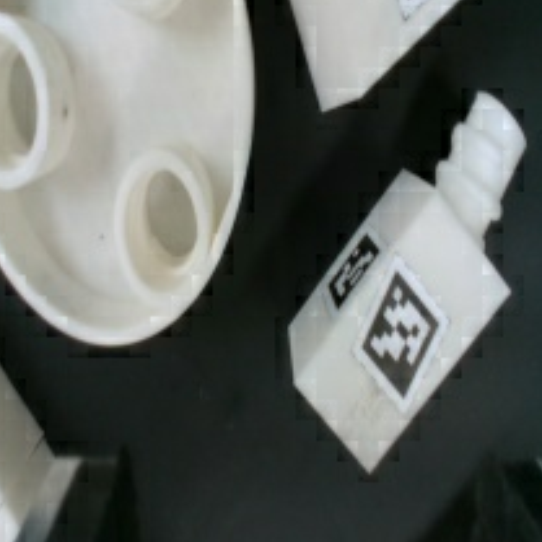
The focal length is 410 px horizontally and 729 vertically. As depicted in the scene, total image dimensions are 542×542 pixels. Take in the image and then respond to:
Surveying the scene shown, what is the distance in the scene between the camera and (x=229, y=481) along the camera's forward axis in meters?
0.194

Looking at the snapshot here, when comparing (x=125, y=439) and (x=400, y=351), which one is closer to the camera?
(x=400, y=351)

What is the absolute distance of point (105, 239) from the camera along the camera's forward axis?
16.6 cm

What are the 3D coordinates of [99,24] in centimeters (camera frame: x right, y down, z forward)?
(-6.4, -5.2, 15.5)

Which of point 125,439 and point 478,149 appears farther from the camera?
point 125,439

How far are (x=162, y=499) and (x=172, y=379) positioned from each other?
1.36 inches

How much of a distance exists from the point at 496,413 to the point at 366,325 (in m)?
0.090

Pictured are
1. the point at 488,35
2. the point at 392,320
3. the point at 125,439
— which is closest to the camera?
the point at 392,320

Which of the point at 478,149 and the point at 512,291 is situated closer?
the point at 478,149

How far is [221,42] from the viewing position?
0.155 metres

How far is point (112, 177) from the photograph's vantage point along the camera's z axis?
0.536 feet

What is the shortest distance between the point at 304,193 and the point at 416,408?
66 millimetres

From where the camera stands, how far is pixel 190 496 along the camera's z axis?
0.195 m

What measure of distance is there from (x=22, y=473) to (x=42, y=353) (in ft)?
0.098

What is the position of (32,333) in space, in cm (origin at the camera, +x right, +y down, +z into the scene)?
(-10.4, 1.5, 18.1)

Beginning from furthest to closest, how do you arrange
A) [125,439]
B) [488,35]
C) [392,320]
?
[125,439] → [488,35] → [392,320]

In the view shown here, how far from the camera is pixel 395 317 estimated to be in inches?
5.80

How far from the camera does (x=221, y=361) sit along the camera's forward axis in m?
0.185

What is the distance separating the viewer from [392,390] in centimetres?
15.0

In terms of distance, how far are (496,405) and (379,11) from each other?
125 mm

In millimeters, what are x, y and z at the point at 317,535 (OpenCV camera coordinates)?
(23, 73, 200)

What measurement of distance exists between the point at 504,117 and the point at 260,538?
5.81 inches

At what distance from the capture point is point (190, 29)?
0.509ft
